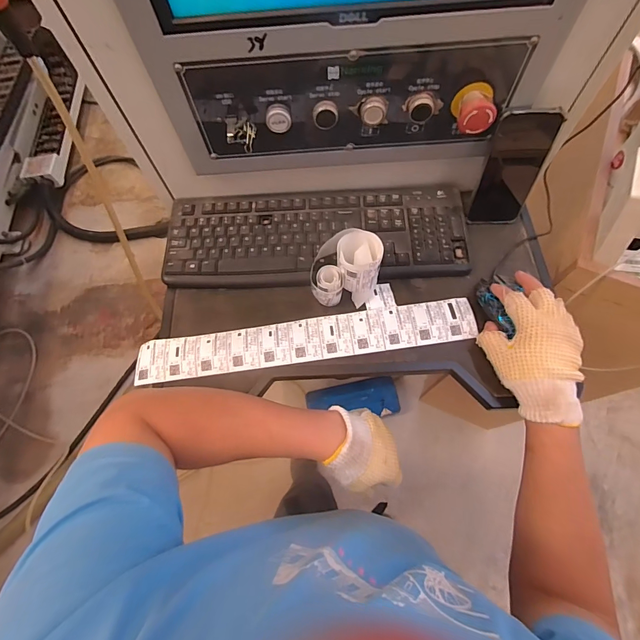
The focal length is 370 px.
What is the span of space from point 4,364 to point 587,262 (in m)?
2.10

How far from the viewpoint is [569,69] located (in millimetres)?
409

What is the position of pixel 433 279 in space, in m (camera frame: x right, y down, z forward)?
(0.162, -0.058, 0.527)

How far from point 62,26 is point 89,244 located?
1.82 metres

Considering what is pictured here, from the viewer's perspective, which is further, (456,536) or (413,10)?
(456,536)

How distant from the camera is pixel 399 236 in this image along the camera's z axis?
53.5 centimetres

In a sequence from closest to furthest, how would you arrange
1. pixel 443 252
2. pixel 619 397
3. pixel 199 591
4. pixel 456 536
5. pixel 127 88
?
pixel 199 591
pixel 127 88
pixel 443 252
pixel 456 536
pixel 619 397

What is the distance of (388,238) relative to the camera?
21.11 inches

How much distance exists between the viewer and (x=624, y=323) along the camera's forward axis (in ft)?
2.00

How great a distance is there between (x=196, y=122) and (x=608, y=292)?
642 mm

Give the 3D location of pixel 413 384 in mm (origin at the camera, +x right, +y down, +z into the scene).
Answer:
(393, 271, 1550)

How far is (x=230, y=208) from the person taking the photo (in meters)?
0.57

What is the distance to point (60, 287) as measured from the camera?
1.86 meters

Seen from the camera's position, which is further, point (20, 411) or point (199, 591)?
point (20, 411)

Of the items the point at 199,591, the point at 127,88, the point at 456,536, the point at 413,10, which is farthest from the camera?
the point at 456,536

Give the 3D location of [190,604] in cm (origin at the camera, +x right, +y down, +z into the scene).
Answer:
(-8.5, 18.5, 24.1)

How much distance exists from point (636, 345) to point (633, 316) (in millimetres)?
67

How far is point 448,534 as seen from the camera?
53.38 inches

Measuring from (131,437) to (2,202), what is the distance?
2.18 meters

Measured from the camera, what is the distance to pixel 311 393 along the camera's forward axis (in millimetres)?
1489

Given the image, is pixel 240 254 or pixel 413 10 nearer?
pixel 413 10

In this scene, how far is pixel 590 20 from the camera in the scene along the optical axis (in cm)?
36.3

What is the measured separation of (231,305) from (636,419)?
1738 mm
